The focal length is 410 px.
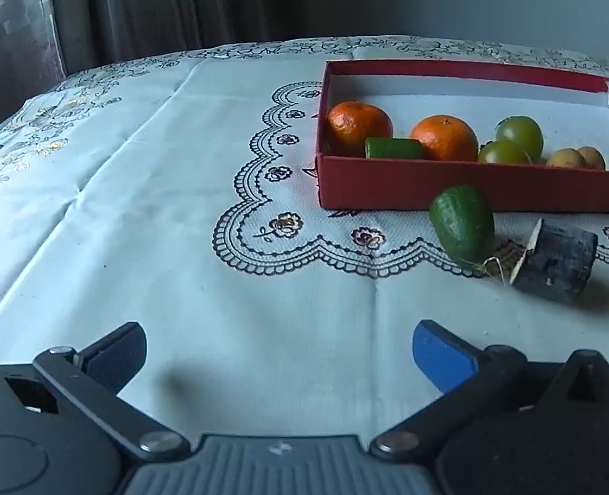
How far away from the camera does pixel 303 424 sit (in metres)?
0.134

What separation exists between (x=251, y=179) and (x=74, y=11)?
0.617 metres

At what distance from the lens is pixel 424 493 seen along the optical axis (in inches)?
1.99

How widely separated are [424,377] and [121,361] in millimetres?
109

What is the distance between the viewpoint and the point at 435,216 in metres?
0.193

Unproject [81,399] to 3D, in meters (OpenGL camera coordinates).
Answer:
(-0.045, -0.032, -0.070)

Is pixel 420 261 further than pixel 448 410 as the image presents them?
Yes

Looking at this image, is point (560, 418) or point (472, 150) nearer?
point (560, 418)

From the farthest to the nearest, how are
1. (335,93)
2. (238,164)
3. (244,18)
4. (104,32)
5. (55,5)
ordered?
(244,18)
(104,32)
(55,5)
(335,93)
(238,164)

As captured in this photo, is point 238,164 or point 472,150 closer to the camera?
point 472,150

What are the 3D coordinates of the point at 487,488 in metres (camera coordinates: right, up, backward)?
(0.027, -0.036, -0.048)

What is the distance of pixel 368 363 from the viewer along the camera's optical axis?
15.3 centimetres

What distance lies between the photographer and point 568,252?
0.492 feet

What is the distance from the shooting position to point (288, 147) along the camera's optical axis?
290 mm

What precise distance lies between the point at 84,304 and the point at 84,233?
0.209 ft

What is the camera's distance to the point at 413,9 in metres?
1.027

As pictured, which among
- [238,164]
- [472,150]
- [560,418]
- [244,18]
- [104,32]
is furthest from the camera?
[244,18]

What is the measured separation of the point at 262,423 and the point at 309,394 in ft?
0.068

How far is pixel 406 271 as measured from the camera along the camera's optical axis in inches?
7.47

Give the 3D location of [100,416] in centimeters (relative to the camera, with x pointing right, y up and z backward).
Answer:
(-3.9, -3.3, -6.6)

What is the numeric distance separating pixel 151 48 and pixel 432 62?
2.088ft

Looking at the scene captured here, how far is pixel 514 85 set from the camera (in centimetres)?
33.3

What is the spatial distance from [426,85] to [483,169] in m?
0.187
